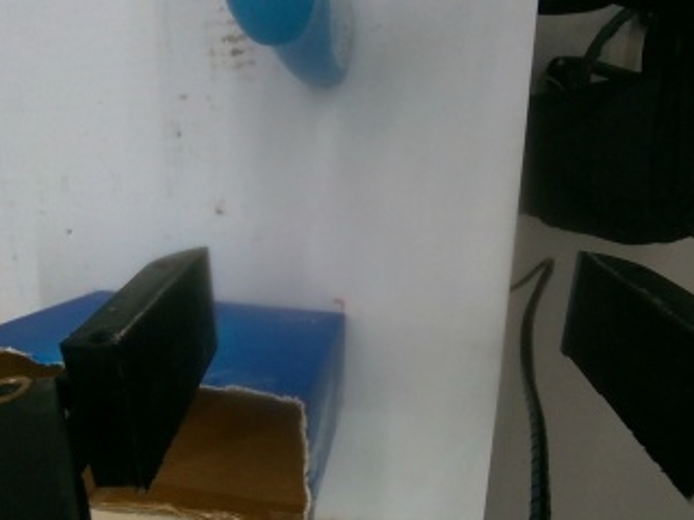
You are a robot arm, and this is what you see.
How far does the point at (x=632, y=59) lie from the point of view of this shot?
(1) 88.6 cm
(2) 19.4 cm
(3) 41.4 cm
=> 1
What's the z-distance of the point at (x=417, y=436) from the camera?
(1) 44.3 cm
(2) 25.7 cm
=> 1
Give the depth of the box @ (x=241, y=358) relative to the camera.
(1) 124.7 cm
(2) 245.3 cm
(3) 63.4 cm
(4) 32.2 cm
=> 4
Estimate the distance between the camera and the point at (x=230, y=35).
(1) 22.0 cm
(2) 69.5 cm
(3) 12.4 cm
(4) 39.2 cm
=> 4
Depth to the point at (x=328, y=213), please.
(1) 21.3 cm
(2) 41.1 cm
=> 2
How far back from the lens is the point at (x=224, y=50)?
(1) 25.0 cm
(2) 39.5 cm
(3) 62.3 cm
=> 2
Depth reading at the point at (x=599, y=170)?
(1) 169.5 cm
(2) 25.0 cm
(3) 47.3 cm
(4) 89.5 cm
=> 3
